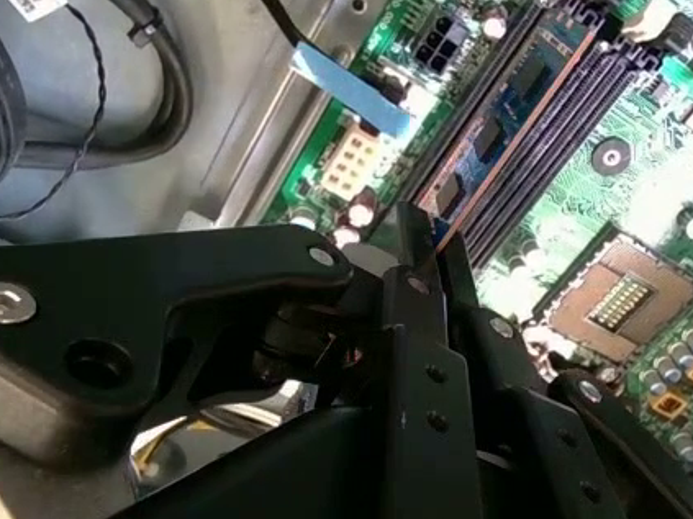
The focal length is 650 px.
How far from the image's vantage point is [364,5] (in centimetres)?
18.1

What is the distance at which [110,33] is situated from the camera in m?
0.193

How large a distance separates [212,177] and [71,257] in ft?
0.439

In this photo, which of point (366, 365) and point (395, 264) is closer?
point (366, 365)

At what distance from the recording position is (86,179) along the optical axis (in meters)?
0.217

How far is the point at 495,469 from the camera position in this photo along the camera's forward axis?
0.291 ft

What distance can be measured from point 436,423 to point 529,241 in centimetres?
13.3

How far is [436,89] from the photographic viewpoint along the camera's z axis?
7.03 inches

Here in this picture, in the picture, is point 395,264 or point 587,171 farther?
point 587,171

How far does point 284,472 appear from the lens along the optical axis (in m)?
0.074

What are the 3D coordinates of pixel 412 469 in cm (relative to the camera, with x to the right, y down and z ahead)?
(0.7, 2.4, 7.2)

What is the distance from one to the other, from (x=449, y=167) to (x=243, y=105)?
0.067 m

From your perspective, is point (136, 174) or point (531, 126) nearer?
point (531, 126)

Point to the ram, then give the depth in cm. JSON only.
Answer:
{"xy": [528, 100], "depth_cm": 17.4}

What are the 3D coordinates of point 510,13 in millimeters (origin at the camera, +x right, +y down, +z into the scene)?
(44, -65, 170)

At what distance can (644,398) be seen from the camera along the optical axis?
0.235 metres

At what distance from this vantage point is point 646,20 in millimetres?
153

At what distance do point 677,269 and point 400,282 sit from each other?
0.129m
